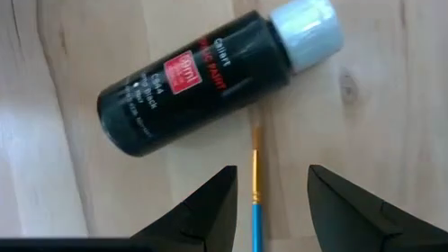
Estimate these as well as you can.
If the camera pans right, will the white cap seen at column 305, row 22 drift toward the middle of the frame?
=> Yes
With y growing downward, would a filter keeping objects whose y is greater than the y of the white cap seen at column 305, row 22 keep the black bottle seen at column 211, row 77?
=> Yes
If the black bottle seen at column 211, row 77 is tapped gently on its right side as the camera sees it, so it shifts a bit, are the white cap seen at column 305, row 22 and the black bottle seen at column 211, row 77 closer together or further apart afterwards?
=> Further apart
